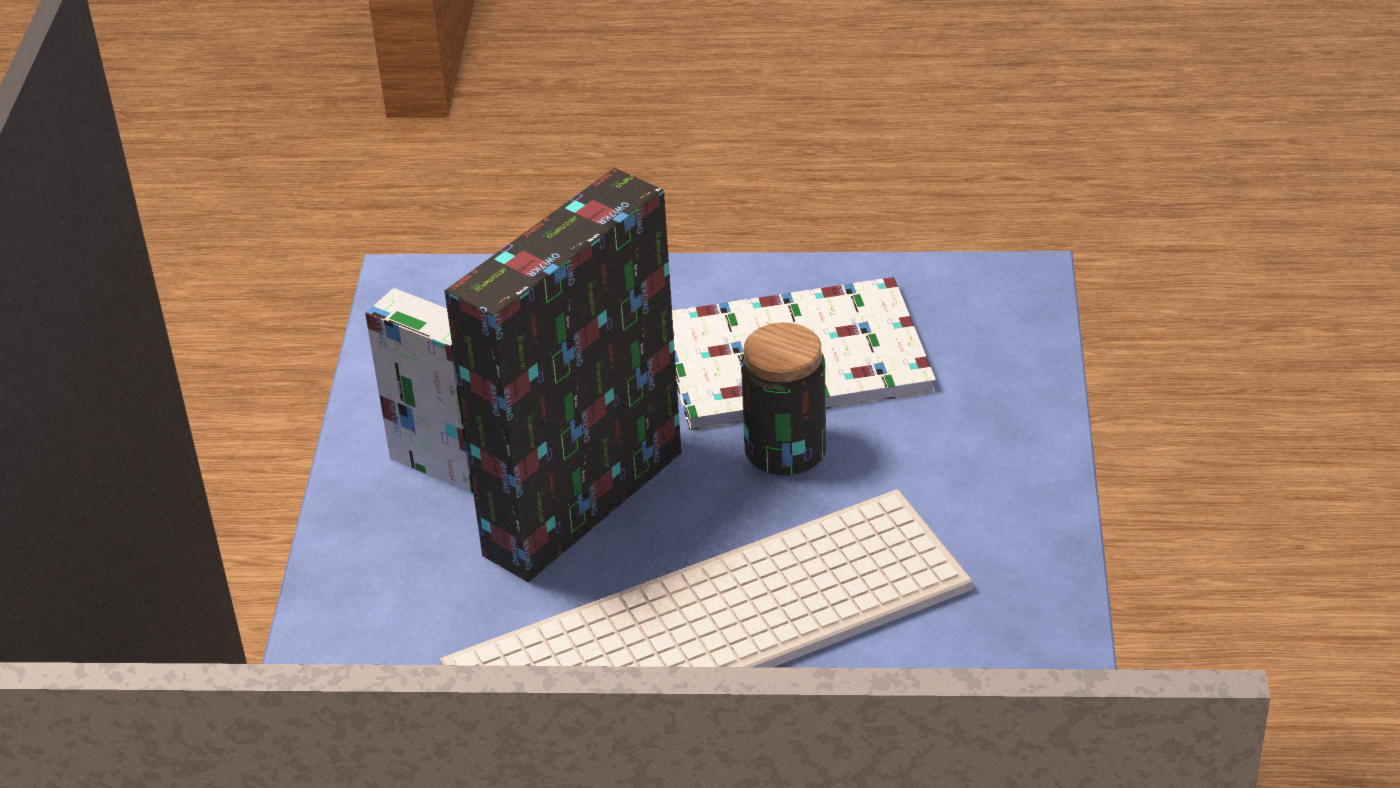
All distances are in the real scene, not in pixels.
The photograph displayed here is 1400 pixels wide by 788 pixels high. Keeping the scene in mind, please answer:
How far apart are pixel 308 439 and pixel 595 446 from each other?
157.0 centimetres

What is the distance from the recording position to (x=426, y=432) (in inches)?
85.80

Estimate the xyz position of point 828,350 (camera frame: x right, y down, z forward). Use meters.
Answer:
(0.121, -0.041, 2.303)

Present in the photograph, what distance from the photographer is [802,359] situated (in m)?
2.12

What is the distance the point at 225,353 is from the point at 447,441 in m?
1.67

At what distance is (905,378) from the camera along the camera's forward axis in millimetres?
2267

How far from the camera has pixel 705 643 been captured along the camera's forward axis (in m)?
2.02

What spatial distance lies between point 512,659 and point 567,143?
87.52 inches

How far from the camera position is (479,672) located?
4.426ft

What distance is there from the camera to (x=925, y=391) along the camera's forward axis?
227.3 centimetres

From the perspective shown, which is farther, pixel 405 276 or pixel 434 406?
pixel 405 276

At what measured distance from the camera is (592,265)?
199.3 centimetres

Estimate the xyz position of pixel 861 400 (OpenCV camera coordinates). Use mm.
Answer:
(150, 6, 2266)

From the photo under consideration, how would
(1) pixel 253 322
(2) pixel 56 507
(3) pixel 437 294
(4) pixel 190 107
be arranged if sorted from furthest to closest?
(4) pixel 190 107 → (1) pixel 253 322 → (3) pixel 437 294 → (2) pixel 56 507

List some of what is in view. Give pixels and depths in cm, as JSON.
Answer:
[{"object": "jar", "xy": [784, 398], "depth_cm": 212.9}, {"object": "keyboard", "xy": [753, 599], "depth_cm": 206.1}]

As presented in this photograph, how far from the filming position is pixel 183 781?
1.40m

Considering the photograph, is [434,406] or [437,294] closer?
[434,406]

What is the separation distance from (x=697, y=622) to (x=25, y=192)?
69.8 centimetres
